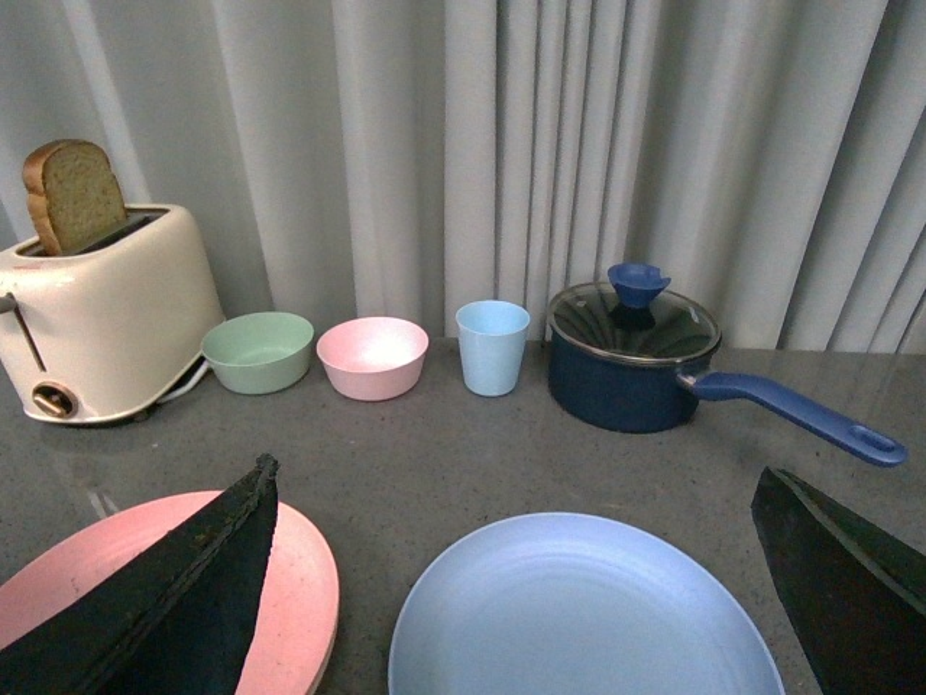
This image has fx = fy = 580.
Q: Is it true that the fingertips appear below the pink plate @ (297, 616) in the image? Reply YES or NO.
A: NO
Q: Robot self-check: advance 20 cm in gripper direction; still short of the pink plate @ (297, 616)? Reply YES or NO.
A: NO
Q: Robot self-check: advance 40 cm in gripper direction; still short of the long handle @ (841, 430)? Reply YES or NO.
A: NO
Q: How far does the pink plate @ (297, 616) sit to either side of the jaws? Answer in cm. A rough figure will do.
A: left 11 cm
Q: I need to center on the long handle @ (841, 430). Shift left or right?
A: right
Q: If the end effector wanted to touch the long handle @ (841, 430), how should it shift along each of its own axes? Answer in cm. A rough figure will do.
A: right 26 cm, down 18 cm, forward 26 cm
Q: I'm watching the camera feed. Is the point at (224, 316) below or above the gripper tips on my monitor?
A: above
